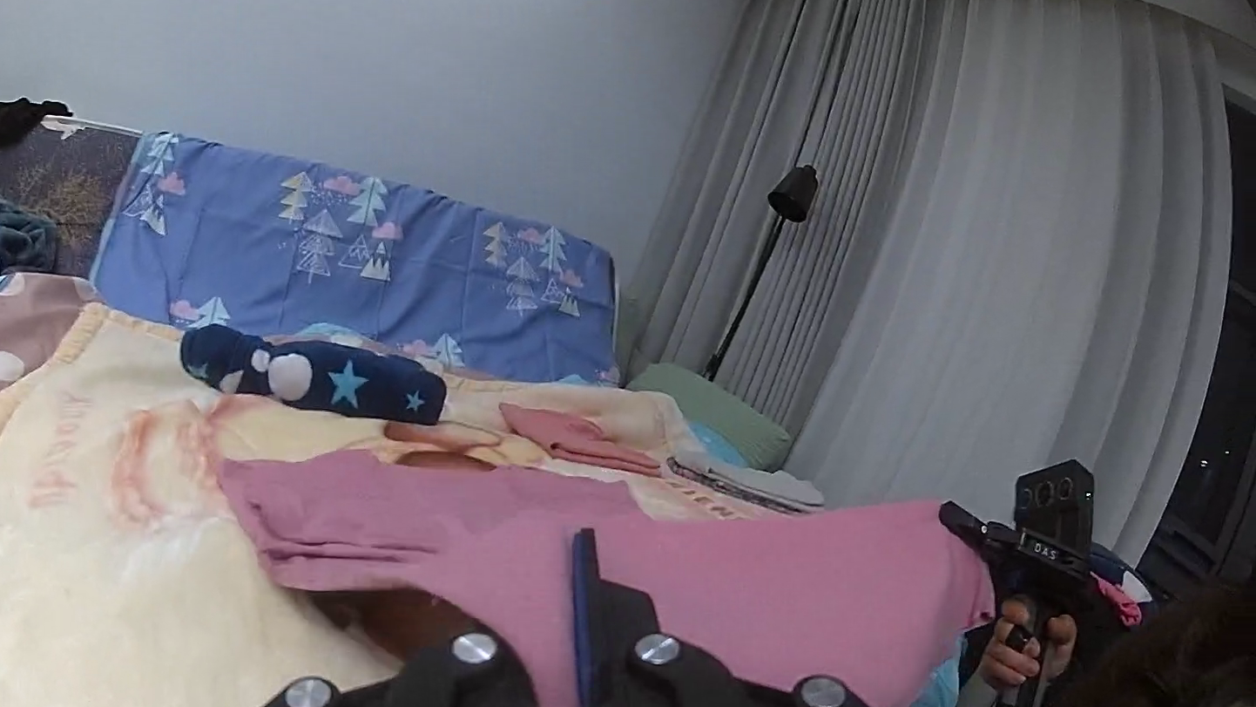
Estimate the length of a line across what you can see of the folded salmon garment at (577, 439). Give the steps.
Actual span ≈ 25.0 cm
Edges: (505, 422), (652, 457)
Apparent span = √((652 - 505)² + (457 - 422)²) = 151 px
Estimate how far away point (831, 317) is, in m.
1.41
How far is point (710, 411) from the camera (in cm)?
147.2
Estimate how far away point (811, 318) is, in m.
1.42
